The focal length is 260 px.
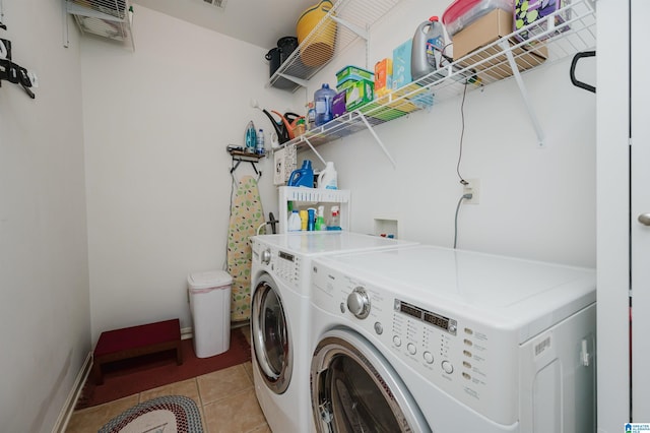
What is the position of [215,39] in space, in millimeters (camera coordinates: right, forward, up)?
(-1035, 2428, 1680)

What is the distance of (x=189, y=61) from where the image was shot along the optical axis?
232cm

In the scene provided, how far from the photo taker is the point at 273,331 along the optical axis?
140 cm

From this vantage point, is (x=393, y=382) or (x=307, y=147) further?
(x=307, y=147)

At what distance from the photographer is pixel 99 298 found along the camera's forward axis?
6.58ft

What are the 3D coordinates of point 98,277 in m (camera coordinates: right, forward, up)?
(-1.77, 2.00, -0.48)

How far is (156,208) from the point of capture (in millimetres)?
2217

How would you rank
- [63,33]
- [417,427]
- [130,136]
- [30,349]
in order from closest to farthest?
1. [417,427]
2. [30,349]
3. [63,33]
4. [130,136]

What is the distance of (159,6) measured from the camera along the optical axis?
2.12m

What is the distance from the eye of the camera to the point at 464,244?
126 centimetres

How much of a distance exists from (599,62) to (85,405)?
2.67m

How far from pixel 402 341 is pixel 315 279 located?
41 cm

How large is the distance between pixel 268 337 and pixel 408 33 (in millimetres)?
1970

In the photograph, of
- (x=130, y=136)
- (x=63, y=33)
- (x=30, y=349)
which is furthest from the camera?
(x=130, y=136)

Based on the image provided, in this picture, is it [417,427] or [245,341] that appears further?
[245,341]

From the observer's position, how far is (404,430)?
0.57 metres

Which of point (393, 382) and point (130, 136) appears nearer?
point (393, 382)

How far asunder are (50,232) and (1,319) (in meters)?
0.59

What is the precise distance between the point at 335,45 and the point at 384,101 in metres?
1.11

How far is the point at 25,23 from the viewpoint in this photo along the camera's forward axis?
113 cm

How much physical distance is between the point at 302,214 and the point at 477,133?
125 centimetres

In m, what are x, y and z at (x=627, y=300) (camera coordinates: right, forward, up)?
(0.63, 0.54, -0.18)

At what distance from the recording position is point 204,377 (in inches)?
70.6
